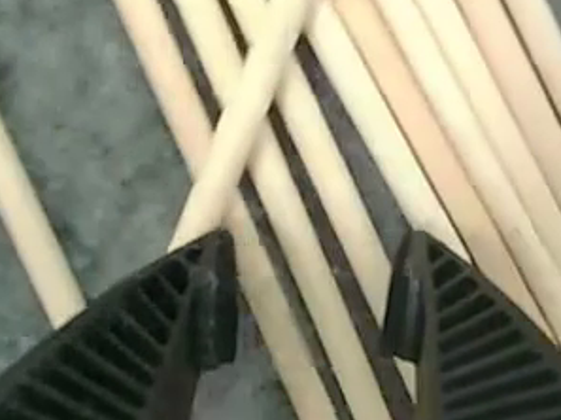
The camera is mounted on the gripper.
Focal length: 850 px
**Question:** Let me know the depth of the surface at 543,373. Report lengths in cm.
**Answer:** roughly 9.6 centimeters

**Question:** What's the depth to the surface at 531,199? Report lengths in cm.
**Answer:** roughly 13.1 centimeters

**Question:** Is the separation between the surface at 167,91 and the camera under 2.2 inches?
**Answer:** nope

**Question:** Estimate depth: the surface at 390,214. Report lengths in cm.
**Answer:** roughly 13.3 centimeters

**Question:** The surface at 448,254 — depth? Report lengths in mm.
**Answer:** roughly 116 millimeters

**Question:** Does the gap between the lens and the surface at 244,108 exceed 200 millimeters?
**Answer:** nope

